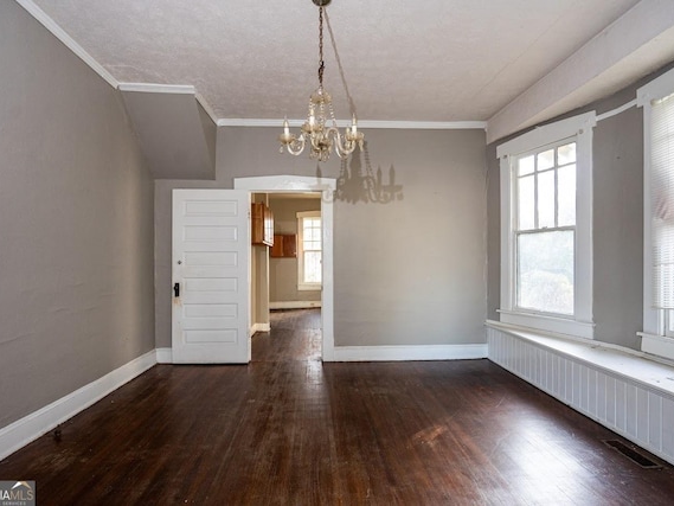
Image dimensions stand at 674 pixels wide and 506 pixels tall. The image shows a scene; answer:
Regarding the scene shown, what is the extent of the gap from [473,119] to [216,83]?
9.69 feet

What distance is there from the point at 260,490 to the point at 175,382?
86.2 inches

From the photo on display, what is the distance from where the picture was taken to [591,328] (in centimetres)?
335

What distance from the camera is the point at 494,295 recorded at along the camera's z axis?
4585 mm

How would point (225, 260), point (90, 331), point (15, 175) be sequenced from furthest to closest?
point (225, 260) > point (90, 331) > point (15, 175)

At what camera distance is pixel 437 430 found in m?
2.76

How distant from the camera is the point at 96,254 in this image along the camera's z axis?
11.0 feet

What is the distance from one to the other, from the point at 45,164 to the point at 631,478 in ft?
13.9

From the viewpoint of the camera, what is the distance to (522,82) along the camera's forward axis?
144 inches

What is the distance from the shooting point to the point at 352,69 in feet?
11.0

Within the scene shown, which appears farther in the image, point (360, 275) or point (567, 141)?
point (360, 275)

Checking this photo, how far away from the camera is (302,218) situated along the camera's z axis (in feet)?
33.5

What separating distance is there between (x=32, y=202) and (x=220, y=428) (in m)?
2.05

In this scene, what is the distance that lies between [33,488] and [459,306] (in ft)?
13.6

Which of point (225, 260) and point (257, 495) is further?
point (225, 260)

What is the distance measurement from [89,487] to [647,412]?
337cm

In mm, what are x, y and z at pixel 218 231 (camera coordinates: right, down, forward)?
(-1401, -251, 4514)

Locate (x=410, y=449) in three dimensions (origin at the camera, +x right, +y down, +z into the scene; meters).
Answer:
(0.48, 1.28, 2.48)

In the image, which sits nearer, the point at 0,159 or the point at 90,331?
the point at 0,159

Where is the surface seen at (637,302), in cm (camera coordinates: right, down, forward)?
(233, 39, 294)

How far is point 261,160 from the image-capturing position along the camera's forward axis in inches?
181

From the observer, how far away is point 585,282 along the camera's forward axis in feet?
11.1

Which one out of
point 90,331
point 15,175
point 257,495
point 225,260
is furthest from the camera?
point 225,260
